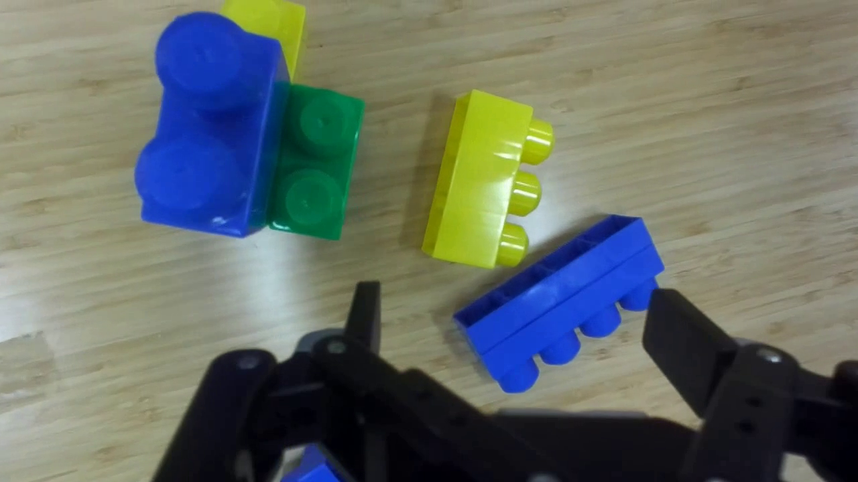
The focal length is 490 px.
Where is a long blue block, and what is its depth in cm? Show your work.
Pixel: (565, 307)
Endpoints: (479, 358), (654, 247)
Apparent span = √((654 − 479)² + (358 − 247)²) = 207 px
Real span ≈ 12.2 cm
Depth = focal length × real span / apparent span = 490 × 12.2 / 207 = 28.9 cm
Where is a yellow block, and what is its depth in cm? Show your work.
Pixel: (479, 177)
Endpoints: (470, 266), (510, 100)
Apparent span = √((510 − 470)² + (266 − 100)²) = 171 px
Real span ≈ 9.1 cm
Depth = focal length × real span / apparent span = 490 × 9.1 / 171 = 26.1 cm
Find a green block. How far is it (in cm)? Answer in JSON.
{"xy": [319, 161], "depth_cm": 20.5}
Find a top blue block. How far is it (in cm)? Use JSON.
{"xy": [208, 128], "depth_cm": 15.4}
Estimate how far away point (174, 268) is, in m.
0.269
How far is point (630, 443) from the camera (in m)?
0.088
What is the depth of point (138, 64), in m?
0.254
